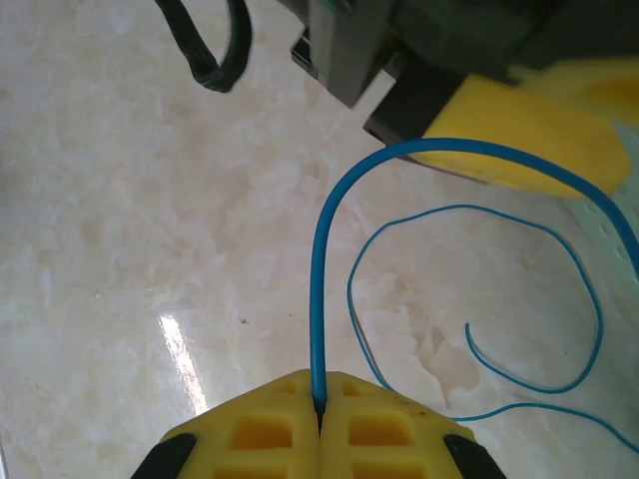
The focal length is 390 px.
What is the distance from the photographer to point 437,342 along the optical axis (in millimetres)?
232

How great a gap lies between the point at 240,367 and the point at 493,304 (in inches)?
6.24

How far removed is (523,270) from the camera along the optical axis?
23.6 centimetres

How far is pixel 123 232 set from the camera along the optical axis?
0.903 feet

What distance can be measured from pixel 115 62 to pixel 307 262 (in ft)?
0.756

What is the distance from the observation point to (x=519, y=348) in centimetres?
22.6

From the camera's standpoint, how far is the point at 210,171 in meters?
0.278

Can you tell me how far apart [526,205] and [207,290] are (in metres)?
0.211

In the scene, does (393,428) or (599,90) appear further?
(393,428)

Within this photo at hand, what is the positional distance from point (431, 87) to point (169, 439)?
0.355 feet

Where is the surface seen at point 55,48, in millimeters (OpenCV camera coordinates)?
(-220, -163, 324)

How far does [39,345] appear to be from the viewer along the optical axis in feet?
0.861

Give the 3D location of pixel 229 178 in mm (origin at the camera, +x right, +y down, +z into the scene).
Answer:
(-63, -46, 275)

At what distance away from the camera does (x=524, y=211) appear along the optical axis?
24.4 centimetres

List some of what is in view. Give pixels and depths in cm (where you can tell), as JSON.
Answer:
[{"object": "blue cable", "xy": [317, 298]}, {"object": "table", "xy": [120, 248], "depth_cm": 27.2}]

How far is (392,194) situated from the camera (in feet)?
0.845

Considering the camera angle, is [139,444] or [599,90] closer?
[599,90]

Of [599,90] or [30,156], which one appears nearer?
[599,90]
